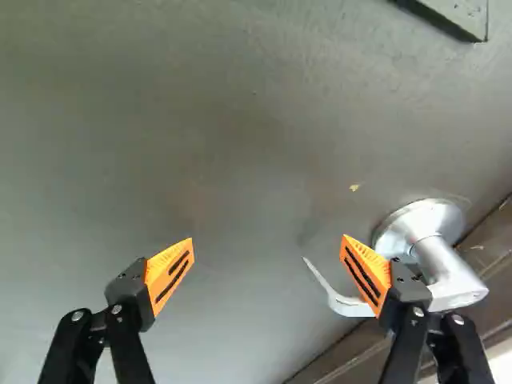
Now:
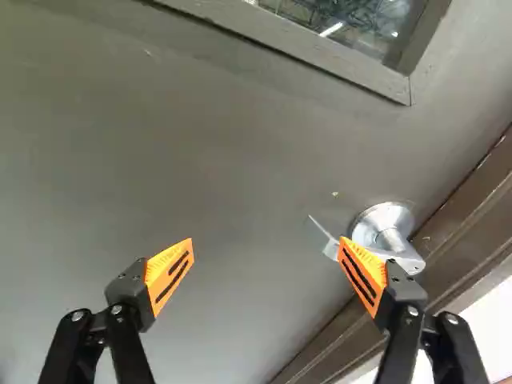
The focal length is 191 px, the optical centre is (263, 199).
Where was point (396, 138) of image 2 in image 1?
[455, 99]
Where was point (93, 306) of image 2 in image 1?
hidden
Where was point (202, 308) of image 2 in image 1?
[187, 326]
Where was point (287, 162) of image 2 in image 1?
[283, 140]
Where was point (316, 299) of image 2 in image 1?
[324, 316]
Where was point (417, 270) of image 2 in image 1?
[476, 298]
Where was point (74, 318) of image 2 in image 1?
on the gripper
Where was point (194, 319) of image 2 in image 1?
[180, 337]
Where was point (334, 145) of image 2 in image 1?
[356, 111]
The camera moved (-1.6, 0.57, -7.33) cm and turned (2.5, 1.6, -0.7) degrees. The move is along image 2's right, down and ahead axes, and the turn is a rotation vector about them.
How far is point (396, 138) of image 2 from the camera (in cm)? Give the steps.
Same point in image 1: (455, 99)
Lens distortion: too large to triangulate
Depth ≈ 20.9 cm
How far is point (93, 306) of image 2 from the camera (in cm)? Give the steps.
Same point in image 1: hidden, so can't triangulate
Depth ≈ 34.8 cm
